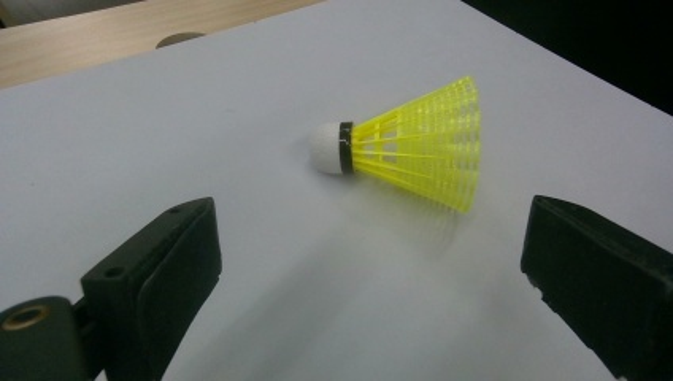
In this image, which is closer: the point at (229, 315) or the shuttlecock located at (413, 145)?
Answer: The point at (229, 315).
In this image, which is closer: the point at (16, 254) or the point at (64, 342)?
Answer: The point at (64, 342).
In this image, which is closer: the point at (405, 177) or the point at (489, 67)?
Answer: The point at (405, 177).
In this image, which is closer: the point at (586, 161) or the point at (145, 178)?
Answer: The point at (145, 178).
